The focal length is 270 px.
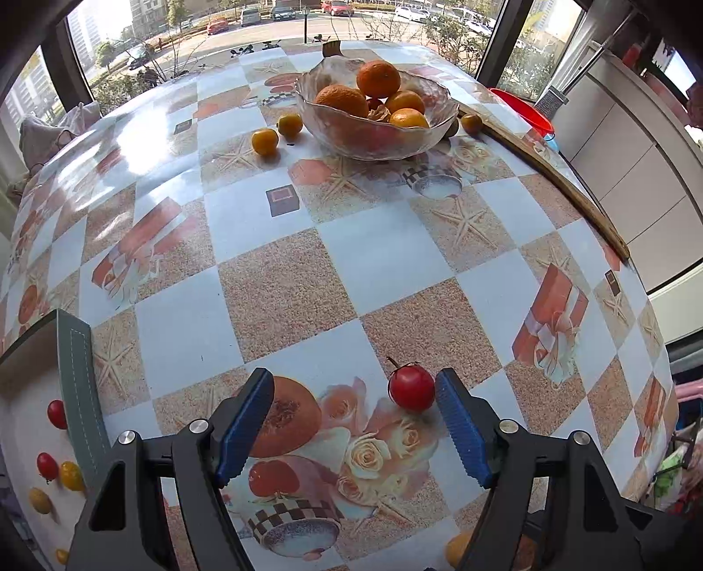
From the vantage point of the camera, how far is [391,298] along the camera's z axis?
0.496 ft

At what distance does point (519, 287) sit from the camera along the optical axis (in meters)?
0.16

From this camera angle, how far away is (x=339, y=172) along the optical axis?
0.597 feet

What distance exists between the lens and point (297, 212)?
166 mm

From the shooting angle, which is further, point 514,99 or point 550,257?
point 514,99

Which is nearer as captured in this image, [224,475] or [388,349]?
[224,475]

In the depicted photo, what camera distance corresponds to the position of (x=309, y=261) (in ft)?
0.51

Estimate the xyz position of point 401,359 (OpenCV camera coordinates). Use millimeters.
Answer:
(25, 31, 140)

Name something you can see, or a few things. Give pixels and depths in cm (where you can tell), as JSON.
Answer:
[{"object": "red basin", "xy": [527, 110], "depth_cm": 83.2}, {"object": "red cherry tomato", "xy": [411, 389], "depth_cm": 12.1}, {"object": "white tray", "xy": [27, 417]}, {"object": "wooden stick", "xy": [557, 175], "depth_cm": 20.3}]

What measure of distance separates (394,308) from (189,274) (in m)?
0.13

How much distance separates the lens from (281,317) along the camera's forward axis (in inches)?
5.59

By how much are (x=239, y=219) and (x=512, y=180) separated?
0.23m

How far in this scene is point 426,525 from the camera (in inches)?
4.21

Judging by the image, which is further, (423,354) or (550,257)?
(550,257)

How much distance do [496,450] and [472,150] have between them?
0.812ft

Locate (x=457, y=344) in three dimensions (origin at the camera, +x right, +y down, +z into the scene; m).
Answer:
(0.058, 0.025, 0.145)

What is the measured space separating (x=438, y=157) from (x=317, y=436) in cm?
22.4

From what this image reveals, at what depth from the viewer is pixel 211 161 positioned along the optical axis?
18.0 centimetres
